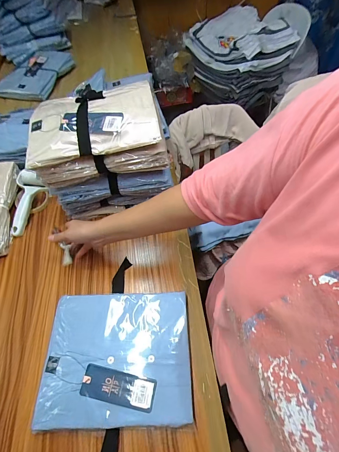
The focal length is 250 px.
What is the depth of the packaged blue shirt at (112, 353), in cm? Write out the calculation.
Opposite edges: (36, 400), (193, 400)
Physical size ≈ 28.0 cm
Apparent size = 193 - 36 = 157 px
Depth = focal length * physical size / apparent size = 250 * 28.0 / 157 = 44.6 cm
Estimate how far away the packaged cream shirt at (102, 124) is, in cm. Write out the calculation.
Opposite edges: (27, 140), (158, 114)
Physical size ≈ 26.4 cm
Apparent size = sqrt((158 - 27)^2 + (140 - 114)^2) = 134 px
Depth = focal length * physical size / apparent size = 250 * 26.4 / 134 = 49.3 cm
